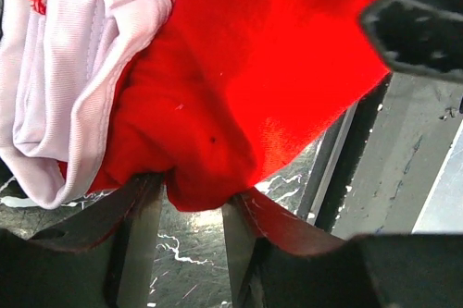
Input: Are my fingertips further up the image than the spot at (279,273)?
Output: yes
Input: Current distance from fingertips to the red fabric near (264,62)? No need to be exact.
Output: about 69 millimeters
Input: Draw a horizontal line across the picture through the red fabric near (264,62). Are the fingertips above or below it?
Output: below
